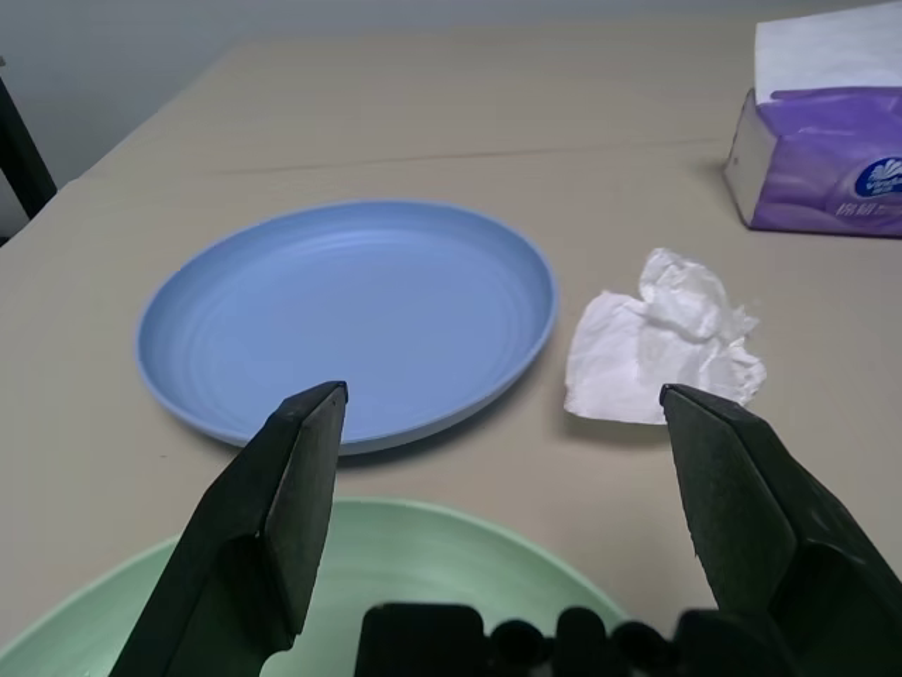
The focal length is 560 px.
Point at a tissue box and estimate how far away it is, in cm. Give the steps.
Position in the image: (815, 155)
Endpoints: (813, 90), (813, 232)
Size in the image = 232 - 90 = 142 px
Physical size ≈ 7.8 cm
Depth = focal length · physical size / size in the image = 560 · 7.8 / 142 = 30.8 cm
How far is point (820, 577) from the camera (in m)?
0.071
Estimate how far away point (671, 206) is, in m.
0.363
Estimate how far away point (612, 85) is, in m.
0.596
